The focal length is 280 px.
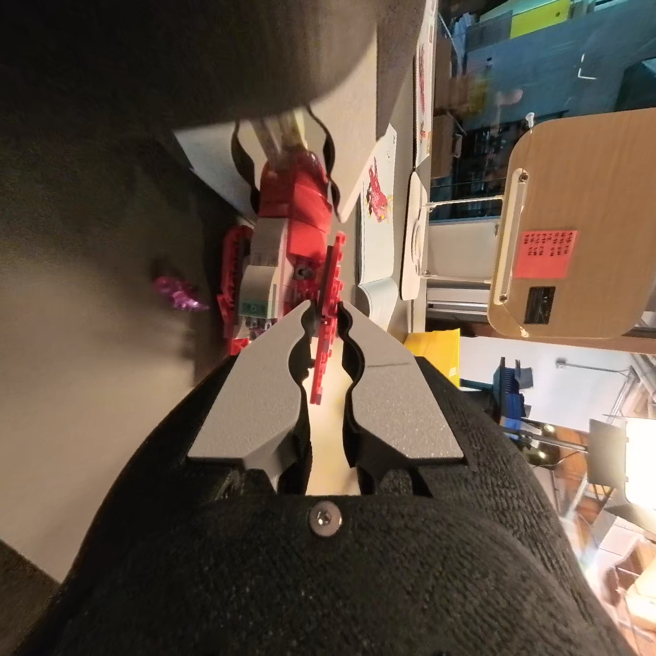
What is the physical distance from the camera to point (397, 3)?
78mm

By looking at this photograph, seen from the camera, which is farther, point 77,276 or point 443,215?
point 443,215

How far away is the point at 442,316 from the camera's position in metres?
3.086

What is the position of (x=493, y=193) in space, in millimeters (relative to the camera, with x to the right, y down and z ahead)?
(2485, -2020, 4124)

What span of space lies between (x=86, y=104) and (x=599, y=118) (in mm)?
620

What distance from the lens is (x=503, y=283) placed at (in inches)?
18.66

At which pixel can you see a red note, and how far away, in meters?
(545, 255), 0.466 meters

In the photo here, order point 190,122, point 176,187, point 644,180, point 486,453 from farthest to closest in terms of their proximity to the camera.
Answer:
point 644,180 → point 176,187 → point 486,453 → point 190,122

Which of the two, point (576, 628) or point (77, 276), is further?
point (77, 276)

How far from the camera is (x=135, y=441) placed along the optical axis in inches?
4.95

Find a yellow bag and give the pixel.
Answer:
[433,351]

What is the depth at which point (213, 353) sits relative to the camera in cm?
15.8

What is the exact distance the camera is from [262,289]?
12.9 centimetres

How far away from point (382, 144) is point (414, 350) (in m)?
0.358

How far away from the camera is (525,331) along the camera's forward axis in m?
0.509

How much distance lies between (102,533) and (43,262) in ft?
0.298

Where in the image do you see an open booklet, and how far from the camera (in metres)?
(376, 241), 0.357 metres

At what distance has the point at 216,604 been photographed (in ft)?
0.134

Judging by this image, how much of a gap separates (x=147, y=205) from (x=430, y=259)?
4.462 metres

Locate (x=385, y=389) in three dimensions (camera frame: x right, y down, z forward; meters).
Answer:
(0.017, 0.018, 0.083)
